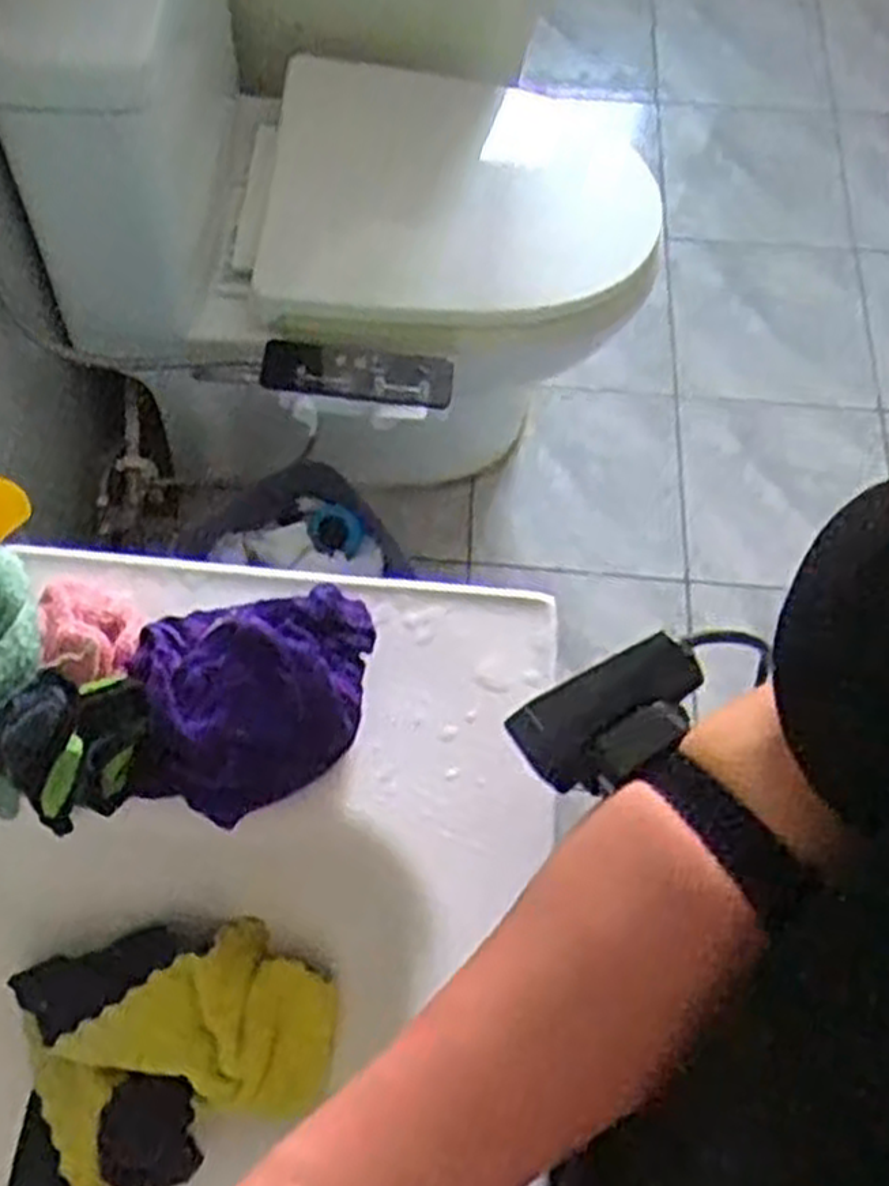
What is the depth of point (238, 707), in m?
0.476
